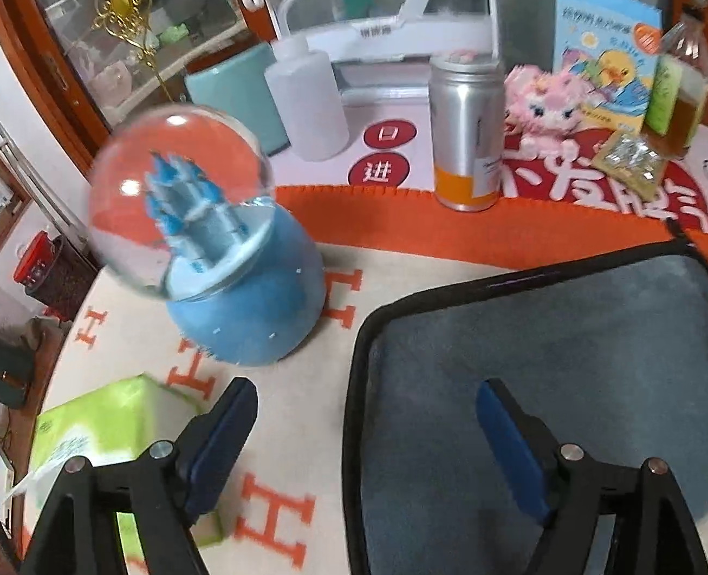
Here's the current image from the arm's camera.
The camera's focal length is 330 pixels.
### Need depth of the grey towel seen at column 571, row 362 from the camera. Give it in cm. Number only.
15.2

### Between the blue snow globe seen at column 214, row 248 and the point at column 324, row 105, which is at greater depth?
point at column 324, row 105

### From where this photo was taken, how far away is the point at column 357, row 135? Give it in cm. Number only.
33.6

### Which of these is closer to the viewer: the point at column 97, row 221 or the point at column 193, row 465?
point at column 193, row 465

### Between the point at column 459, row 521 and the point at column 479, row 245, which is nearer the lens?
point at column 459, row 521

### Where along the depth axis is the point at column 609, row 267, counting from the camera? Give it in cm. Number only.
17.5

